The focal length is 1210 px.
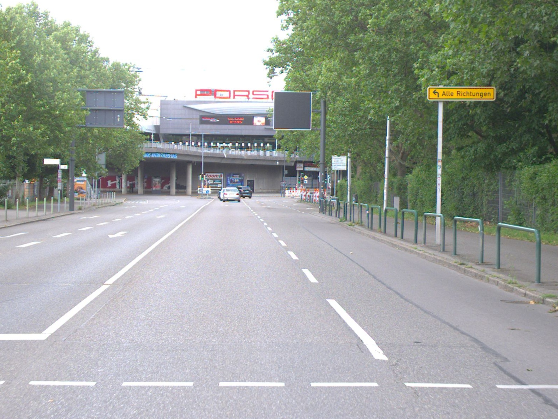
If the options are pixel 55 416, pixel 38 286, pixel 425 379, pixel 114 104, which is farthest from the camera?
pixel 114 104

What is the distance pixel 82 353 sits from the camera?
36.3 ft

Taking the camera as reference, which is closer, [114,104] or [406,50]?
[406,50]

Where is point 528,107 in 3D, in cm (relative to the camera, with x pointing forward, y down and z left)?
(4350, -364, -895)

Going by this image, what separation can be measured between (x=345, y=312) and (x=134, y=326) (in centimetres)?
317

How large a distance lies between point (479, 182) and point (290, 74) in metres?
29.5

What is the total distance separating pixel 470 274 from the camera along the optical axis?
74.4 feet

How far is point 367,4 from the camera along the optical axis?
4512 cm

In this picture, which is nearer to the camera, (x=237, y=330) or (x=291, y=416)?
(x=291, y=416)

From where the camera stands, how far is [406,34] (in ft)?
147

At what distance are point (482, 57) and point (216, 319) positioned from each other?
2105cm

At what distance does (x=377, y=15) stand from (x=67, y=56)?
3271cm

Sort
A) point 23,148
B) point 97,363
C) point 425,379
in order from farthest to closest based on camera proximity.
point 23,148 > point 97,363 > point 425,379

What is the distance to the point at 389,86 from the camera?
50.2m

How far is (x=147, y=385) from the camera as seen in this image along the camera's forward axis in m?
9.36

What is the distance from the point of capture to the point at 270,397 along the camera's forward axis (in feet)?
29.0

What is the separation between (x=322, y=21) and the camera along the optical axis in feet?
177

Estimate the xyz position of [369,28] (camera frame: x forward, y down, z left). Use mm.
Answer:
(51947, -7692, -3894)

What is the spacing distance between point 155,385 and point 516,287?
11350mm

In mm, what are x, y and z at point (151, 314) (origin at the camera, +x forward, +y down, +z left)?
(14359, 1238, 1517)

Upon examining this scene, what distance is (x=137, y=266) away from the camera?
22.5 metres

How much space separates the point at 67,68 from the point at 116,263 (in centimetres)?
4731

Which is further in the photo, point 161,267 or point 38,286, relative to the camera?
point 161,267
